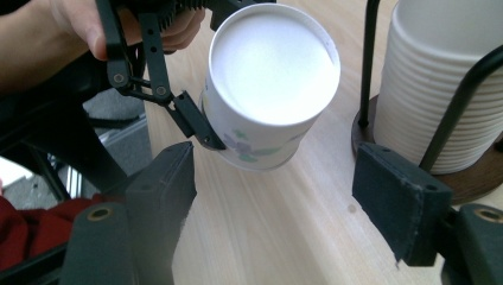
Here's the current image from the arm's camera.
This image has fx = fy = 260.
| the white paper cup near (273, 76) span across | 5.1 cm. |
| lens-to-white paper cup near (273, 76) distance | 10.7 cm. |
